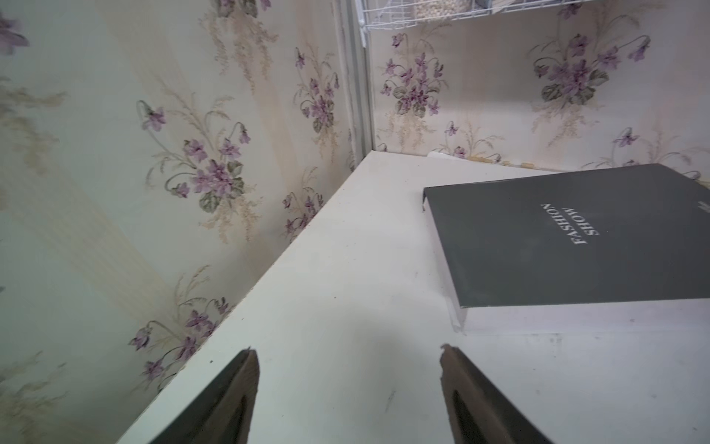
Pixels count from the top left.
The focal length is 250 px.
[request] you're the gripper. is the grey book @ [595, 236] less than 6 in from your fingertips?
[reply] no
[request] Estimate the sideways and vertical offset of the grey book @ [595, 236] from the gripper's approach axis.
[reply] 8.9 in right / 1.1 in down
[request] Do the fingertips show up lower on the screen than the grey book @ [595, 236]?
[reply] yes
